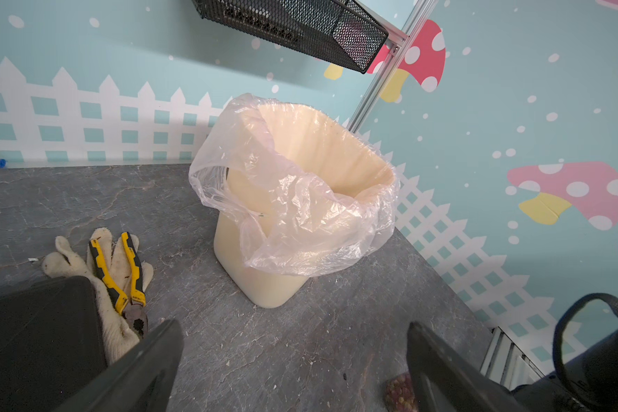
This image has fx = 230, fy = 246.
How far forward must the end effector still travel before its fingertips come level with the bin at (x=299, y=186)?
around 13.3 centimetres

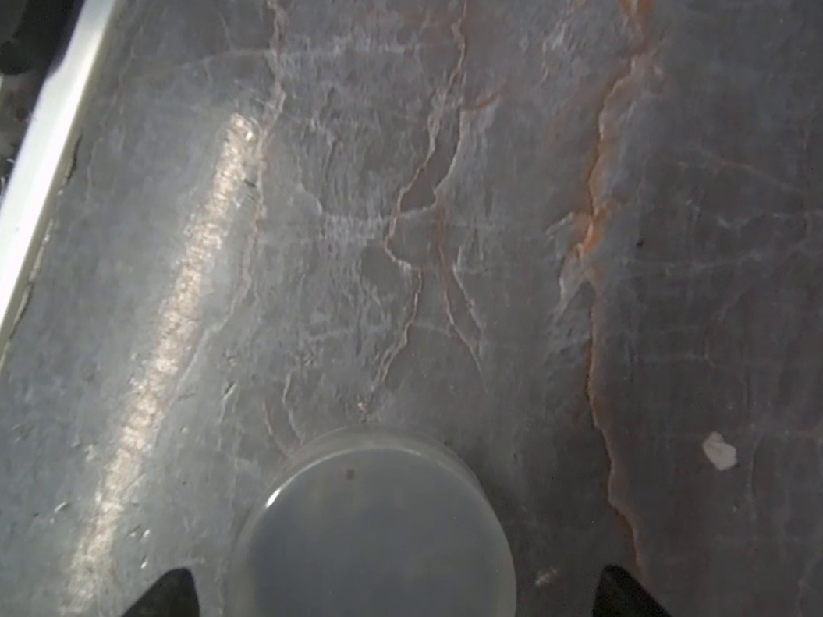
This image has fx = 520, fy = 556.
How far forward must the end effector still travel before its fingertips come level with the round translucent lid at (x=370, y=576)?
around 1.4 centimetres

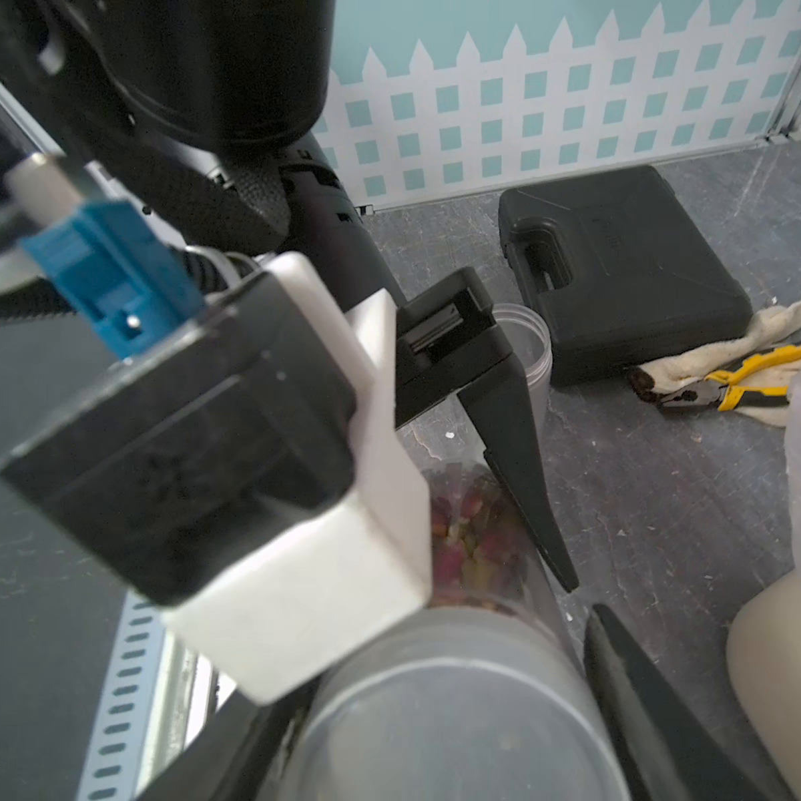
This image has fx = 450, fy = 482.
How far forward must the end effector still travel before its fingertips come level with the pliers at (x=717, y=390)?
around 30.1 centimetres

